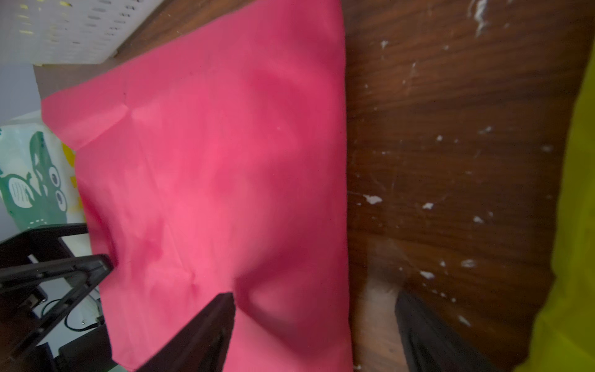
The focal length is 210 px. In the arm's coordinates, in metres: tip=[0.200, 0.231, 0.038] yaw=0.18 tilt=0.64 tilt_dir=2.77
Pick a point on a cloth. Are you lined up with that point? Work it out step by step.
Cloth: pixel (205, 136)
Going straight down, the gripper lands at: (313, 307)
Offset right in the picture ~ -0.043 m
Offset up in the picture ~ 0.071 m
Picture right, in the arm's axes = (cos(yaw), sin(yaw)) = (cos(0.18), sin(0.18)) = (0.984, 0.179)
Picture up, in the arm's axes = (-sin(yaw), cos(yaw)) = (-0.179, 0.984)
Move = offset right * picture right + offset up * picture up = -0.043 * (0.984, 0.179) + 0.071 * (-0.179, 0.984) = (-0.055, 0.062) m
New position = tip + move = (0.200, 0.231) + (-0.055, 0.062) = (0.145, 0.293) m
Distance to move = sqrt((-0.055)**2 + 0.062**2) = 0.083 m
Lined up (within 0.02 m)? 0.083 >= 0.02, so no
